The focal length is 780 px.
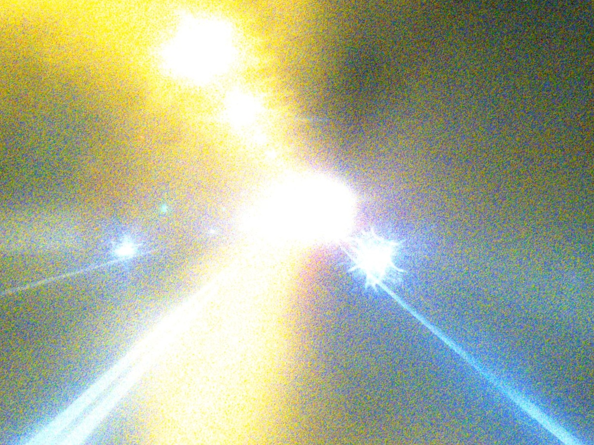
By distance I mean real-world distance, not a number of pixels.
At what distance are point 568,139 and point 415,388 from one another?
4885 millimetres

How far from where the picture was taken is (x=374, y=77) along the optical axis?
21.8m

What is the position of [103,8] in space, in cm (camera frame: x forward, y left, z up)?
(1427, 355, 375)

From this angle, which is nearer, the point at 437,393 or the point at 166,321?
the point at 437,393

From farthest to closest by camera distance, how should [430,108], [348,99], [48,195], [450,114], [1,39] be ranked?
1. [348,99]
2. [48,195]
3. [430,108]
4. [450,114]
5. [1,39]

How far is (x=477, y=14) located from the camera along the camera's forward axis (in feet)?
42.3

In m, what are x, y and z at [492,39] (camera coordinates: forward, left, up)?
(12.74, -3.22, 2.87)

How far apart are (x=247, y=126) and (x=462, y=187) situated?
1748 centimetres

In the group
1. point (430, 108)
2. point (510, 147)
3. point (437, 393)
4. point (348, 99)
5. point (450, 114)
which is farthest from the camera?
point (348, 99)

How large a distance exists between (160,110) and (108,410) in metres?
21.7

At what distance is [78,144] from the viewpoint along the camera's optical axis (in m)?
24.7

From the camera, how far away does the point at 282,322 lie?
10671 mm

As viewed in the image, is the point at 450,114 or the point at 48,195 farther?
the point at 48,195

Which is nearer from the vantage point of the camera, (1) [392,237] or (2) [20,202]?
(2) [20,202]

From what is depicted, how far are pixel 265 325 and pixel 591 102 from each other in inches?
195

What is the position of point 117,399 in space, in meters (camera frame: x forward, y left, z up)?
(6.40, 1.47, -1.38)

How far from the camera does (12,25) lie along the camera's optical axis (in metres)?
15.0

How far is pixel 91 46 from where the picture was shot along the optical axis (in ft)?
57.8

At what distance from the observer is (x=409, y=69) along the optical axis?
1916 centimetres

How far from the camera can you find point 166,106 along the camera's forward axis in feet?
88.2

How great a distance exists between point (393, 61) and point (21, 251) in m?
11.6

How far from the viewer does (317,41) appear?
56.9ft

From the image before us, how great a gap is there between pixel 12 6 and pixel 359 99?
14.2 metres
